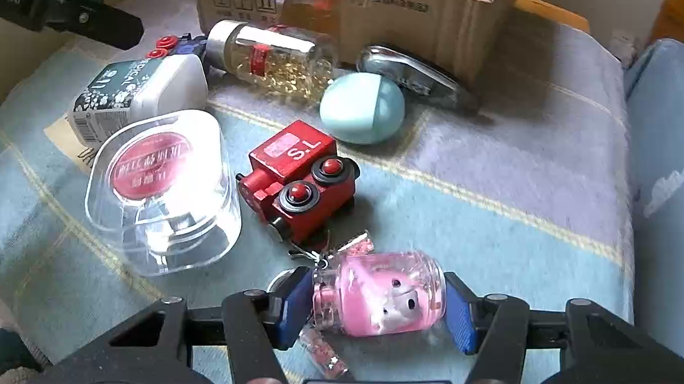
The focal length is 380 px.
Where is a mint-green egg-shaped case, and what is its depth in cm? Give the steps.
Location: (362, 108)
Endpoints: (319, 108), (405, 108)
Apparent size = 405 - 319 = 86 px
Real size ≈ 5.2 cm
Distance = focal length × real size / apparent size = 380 × 5.2 / 86 = 23.0 cm
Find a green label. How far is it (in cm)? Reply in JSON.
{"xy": [130, 91], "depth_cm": 18.6}
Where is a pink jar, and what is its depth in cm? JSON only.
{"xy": [379, 299], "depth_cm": 12.5}
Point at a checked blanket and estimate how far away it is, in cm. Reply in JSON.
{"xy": [492, 197], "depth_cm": 20.8}
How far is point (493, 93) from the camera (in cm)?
27.3
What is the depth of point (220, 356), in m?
0.141
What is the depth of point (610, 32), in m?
1.020
